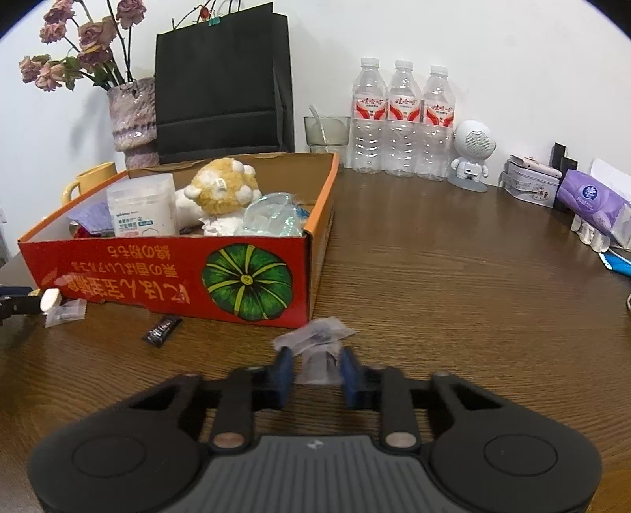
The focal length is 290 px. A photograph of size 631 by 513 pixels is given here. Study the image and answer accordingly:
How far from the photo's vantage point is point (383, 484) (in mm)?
43

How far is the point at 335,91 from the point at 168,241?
49.1cm

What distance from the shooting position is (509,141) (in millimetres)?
463

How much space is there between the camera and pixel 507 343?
181 mm

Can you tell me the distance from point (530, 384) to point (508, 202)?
0.415 m

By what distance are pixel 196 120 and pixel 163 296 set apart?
40.8 cm

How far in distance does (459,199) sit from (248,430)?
48.0 centimetres

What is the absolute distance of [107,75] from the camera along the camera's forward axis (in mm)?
376

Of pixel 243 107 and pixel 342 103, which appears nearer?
pixel 243 107

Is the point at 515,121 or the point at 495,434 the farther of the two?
the point at 515,121

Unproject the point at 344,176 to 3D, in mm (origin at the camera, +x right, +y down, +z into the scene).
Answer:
(52, -194, 502)

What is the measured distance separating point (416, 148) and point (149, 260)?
0.494 m

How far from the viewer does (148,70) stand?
47.1 cm

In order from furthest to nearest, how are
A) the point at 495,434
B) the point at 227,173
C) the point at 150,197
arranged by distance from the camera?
the point at 227,173 > the point at 150,197 > the point at 495,434

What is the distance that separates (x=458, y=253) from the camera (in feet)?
0.935

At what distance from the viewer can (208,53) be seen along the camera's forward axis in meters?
0.369

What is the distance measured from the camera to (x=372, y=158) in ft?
1.695

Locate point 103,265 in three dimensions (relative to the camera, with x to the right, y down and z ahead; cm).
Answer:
(-16.6, -1.5, 18.4)

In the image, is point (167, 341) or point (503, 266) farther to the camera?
point (503, 266)

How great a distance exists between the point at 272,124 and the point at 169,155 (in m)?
0.222

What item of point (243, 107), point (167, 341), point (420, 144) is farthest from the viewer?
point (420, 144)

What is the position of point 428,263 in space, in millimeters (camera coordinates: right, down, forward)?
(108, -20, 268)

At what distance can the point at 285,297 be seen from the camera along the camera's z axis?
17.9cm
